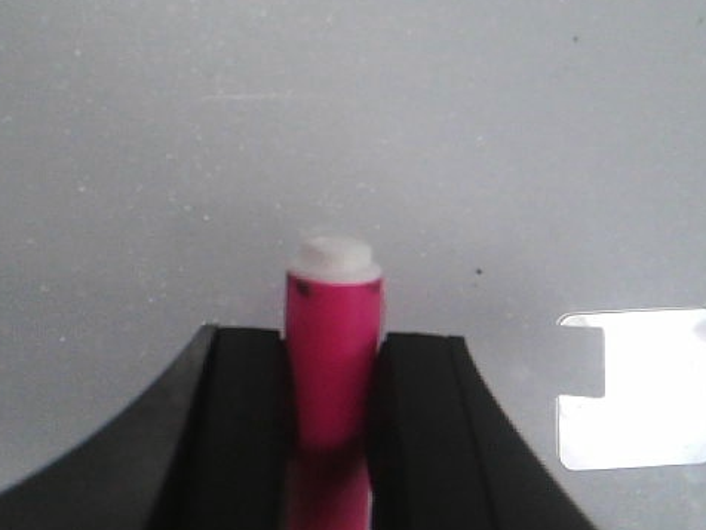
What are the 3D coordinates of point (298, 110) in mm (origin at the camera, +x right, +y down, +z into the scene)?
(-9, -26, 122)

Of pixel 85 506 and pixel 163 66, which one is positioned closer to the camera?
pixel 85 506

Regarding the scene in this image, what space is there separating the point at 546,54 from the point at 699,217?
0.129 ft

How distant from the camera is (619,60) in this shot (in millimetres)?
124

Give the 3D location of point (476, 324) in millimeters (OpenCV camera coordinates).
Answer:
(22, 10, 130)

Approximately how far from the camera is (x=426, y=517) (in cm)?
7.5

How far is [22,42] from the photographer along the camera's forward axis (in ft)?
0.388

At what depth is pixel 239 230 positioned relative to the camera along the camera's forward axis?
12.5 cm

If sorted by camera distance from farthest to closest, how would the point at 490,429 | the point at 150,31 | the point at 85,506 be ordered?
the point at 150,31 → the point at 490,429 → the point at 85,506

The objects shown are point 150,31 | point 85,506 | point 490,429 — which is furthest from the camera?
point 150,31

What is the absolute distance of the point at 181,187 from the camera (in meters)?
0.123

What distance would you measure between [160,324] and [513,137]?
0.069 metres

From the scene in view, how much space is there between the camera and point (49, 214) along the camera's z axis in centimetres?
12.3

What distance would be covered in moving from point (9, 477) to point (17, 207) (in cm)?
4.8

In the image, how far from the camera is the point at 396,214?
126mm

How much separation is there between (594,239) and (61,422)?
99 mm

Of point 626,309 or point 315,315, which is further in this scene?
point 626,309

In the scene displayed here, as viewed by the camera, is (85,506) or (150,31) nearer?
(85,506)

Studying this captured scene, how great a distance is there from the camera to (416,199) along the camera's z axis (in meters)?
0.126

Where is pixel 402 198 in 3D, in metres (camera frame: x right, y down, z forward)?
(0.009, -0.012, 0.126)

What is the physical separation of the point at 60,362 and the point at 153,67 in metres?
0.054

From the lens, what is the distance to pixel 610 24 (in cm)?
12.3

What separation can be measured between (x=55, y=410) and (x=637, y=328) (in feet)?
0.339
